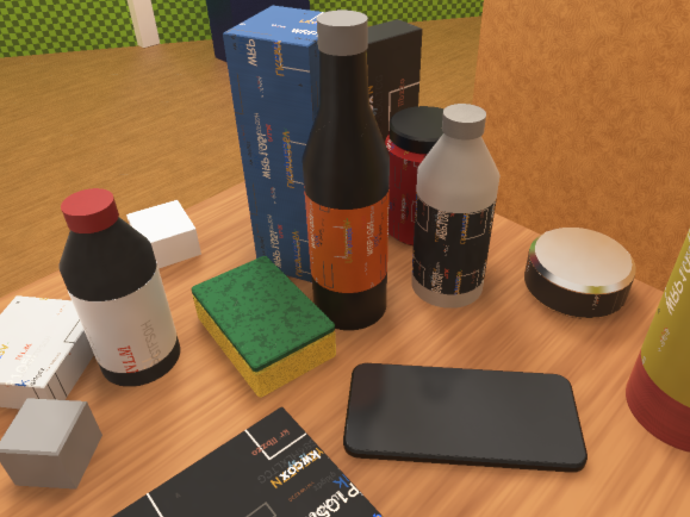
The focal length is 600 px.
(1) Tell me the distance from the viewpoint to the bottle near (347, 181).
Solution: It's roughly 0.389 m from the lens.
(2) Please compare the sponge near (265, 324) and the block near (167, 232) and say which is nearer to the camera.
Solution: The sponge is nearer the lens.
(3) i need the depth for the spot at (510, 81)
Solution: Close to 0.867 m.
(4) Could you estimate how far the can near (579, 273) is from the camera?
Solution: It's 0.468 m away.
(5) The spot at (427, 184) — depth?
Solution: The depth is 0.433 m.
(6) From the camera, how far is the spot at (277, 280)?
Solution: 0.474 m, roughly.
